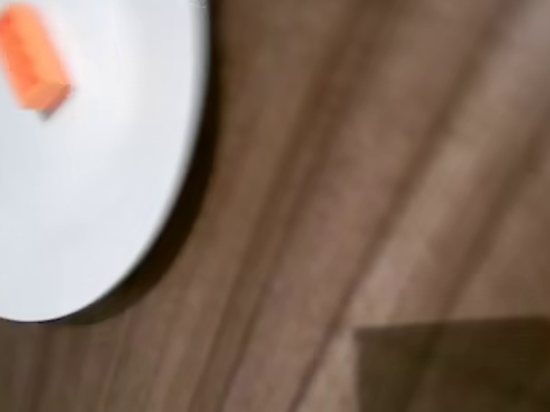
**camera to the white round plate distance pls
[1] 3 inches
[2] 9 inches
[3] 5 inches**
[2]

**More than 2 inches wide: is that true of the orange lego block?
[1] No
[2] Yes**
[1]

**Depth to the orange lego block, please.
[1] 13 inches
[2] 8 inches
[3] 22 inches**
[2]

